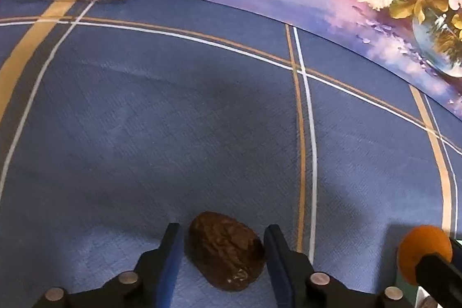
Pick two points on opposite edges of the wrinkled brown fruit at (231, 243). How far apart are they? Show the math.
Real span ≈ 3.4 cm
Edges: (199, 270), (250, 228)
Span in pixels = √((250 − 199)² + (270 − 228)²) = 66 px
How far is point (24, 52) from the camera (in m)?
0.143
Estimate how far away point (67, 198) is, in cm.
12.3
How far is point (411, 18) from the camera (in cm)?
19.0
